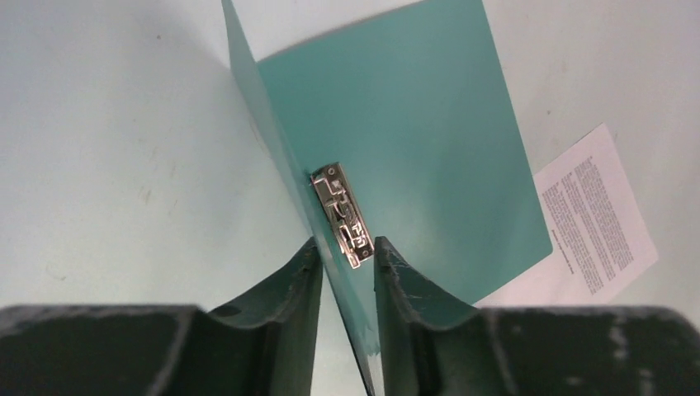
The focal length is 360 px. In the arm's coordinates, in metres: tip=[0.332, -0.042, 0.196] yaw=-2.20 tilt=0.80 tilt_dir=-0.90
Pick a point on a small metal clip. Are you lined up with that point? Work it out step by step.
Small metal clip: at (342, 216)
Spot straight below the gripper: (297, 198)
Error right in the picture ≈ 0.040 m
Error up in the picture ≈ -0.017 m
Picture right, in the arm's axes = (cos(yaw), sin(yaw)) = (cos(-2.20), sin(-2.20)) = (-0.589, -0.808)
Picture up, in the arm's axes = (-sin(yaw), cos(yaw)) = (0.808, -0.589)
Move = error right × picture right + error up × picture up = 0.040 × (-0.589, -0.808) + (-0.017) × (0.808, -0.589) = (-0.037, -0.022) m
Target = tip + move = (0.332, -0.042) + (-0.037, -0.022) = (0.295, -0.064) m
Length of the move = √((-0.037)² + (-0.022)²) = 0.043 m
Lined up (within 0.02 m)? 0.043 ≥ 0.02, so no
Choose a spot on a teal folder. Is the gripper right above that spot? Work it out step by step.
Teal folder: at (413, 133)
Spot straight below the gripper: (297, 198)
Error right in the picture ≈ 0.114 m
Error up in the picture ≈ 0.061 m
Picture right, in the arm's axes = (cos(yaw), sin(yaw)) = (cos(-2.20), sin(-2.20)) = (-0.589, -0.808)
Picture up, in the arm's axes = (-sin(yaw), cos(yaw)) = (0.808, -0.589)
Move = error right × picture right + error up × picture up = 0.114 × (-0.589, -0.808) + 0.061 × (0.808, -0.589) = (-0.018, -0.128) m
Target = tip + move = (0.332, -0.042) + (-0.018, -0.128) = (0.314, -0.170) m
Length of the move = √((-0.018)² + (-0.128)²) = 0.129 m
Lined up (within 0.02 m)? 0.129 ≥ 0.02, so no
